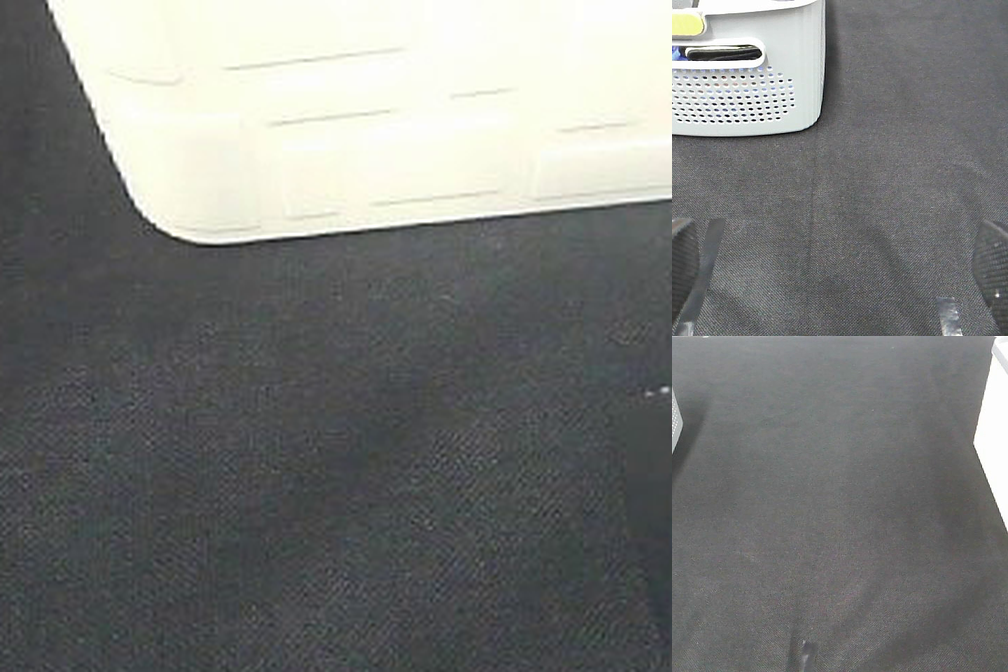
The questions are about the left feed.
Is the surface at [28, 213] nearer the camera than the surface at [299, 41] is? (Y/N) N
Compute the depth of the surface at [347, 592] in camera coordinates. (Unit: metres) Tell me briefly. 0.317 meters, roughly.
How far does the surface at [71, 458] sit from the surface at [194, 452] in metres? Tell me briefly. roughly 0.031 meters
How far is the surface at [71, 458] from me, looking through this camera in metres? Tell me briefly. Somewhere near 0.340 meters.
